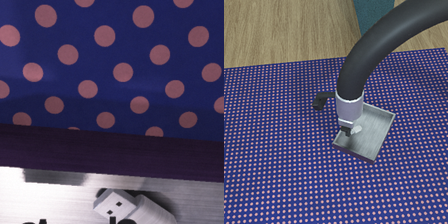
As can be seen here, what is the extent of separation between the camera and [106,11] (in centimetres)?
9.1

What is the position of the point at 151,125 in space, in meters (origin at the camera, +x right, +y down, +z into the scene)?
(0.014, 0.005, 0.108)

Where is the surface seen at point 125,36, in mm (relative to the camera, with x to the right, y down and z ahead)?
(4, -24, 94)

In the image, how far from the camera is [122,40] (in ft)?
0.311

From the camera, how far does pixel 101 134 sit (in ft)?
0.350

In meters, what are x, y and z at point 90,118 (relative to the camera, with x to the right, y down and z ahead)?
(-0.008, 0.002, 0.107)

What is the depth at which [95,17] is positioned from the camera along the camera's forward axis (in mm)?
92

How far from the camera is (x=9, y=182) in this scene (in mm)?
115

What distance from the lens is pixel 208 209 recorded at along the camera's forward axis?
121 mm

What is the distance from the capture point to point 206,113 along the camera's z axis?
106mm

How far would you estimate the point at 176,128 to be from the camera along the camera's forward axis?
0.108 meters

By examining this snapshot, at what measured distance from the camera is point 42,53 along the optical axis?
9.6 cm
